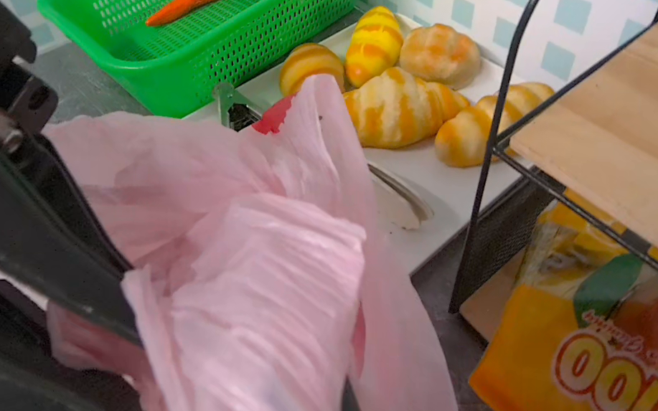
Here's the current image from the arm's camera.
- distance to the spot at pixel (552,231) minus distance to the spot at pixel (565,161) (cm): 8
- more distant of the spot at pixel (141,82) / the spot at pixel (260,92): spot at pixel (260,92)
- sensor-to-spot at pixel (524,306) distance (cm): 28
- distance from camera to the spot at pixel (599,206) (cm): 21
